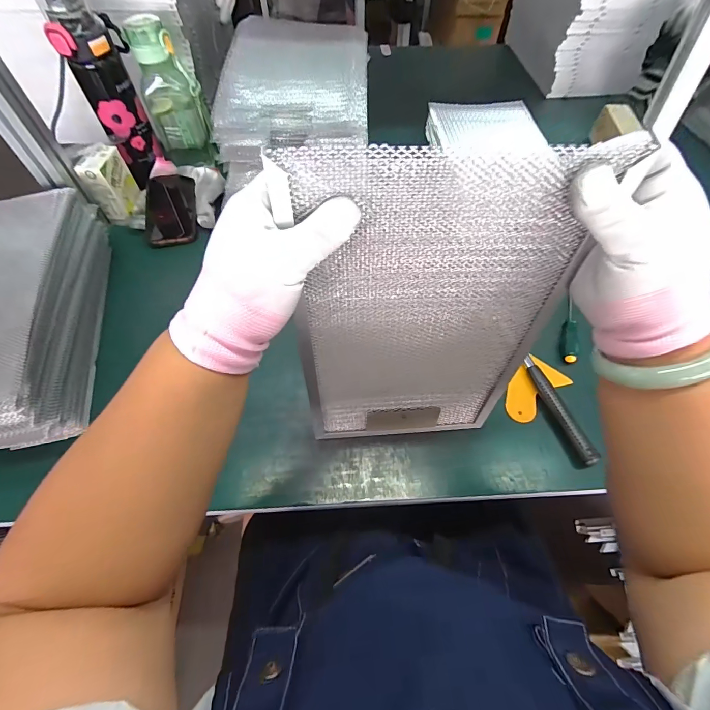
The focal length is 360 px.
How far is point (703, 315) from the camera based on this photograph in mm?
212

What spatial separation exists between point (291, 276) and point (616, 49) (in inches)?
41.85

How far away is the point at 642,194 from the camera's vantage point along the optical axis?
20.2 centimetres

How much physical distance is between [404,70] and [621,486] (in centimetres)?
115.3

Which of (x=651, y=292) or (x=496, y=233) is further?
(x=496, y=233)

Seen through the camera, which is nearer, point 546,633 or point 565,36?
point 546,633

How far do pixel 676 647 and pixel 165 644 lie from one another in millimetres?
337

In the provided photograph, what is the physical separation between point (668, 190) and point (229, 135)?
499 millimetres

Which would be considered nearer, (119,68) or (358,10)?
(119,68)

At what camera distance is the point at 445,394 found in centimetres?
40.4

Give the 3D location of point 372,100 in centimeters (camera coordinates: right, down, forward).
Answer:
(5.0, -72.9, 103.7)

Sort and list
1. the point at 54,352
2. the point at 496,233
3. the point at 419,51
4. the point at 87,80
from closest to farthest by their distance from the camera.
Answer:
the point at 496,233, the point at 54,352, the point at 87,80, the point at 419,51

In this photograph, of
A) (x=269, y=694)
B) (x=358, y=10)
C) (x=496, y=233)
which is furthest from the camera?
(x=358, y=10)

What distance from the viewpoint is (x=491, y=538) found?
50.3 cm

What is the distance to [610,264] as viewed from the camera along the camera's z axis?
208 mm

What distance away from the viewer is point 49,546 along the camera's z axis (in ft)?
0.673

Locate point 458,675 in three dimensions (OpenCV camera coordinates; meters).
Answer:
(0.054, 0.168, 0.191)

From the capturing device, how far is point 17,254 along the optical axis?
457 millimetres

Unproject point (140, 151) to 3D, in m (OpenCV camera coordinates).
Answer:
(-0.371, -0.352, 0.626)

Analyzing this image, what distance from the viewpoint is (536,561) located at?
0.470 meters

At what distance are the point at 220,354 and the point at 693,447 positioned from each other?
1.005 feet

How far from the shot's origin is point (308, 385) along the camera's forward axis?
1.151 ft

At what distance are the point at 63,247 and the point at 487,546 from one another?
694mm
